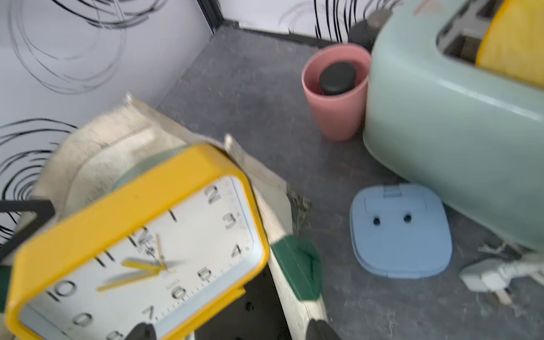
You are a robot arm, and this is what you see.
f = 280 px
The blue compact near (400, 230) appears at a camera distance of 0.312m.
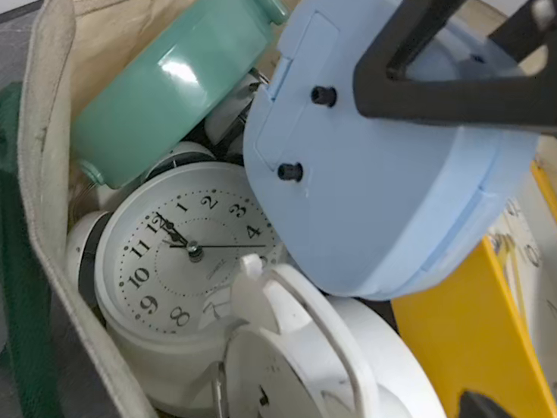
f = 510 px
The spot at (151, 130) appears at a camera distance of 0.227m.
